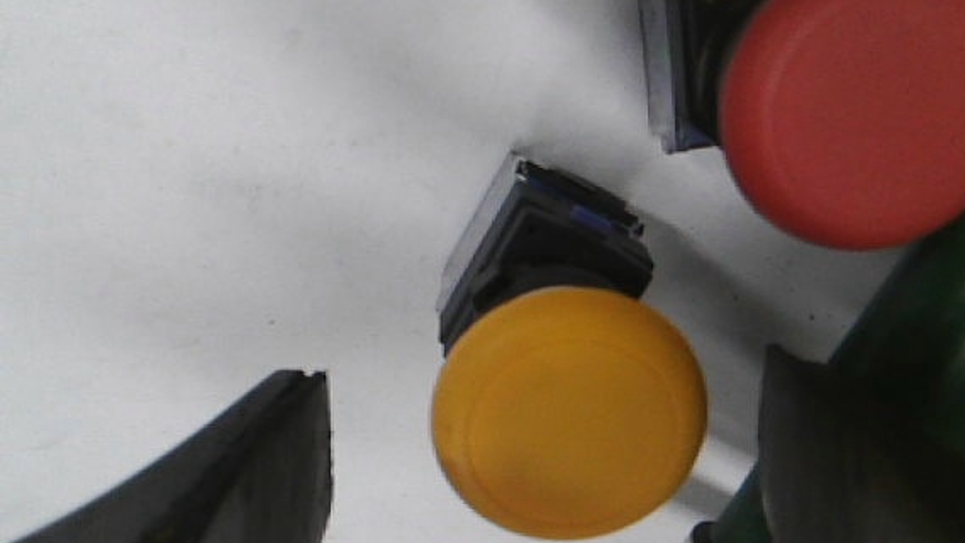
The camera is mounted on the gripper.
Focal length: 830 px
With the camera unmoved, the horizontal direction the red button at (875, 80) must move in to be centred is left.
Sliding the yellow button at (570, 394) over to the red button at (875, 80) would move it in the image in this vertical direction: up.
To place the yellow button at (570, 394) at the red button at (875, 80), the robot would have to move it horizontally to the right in the image.
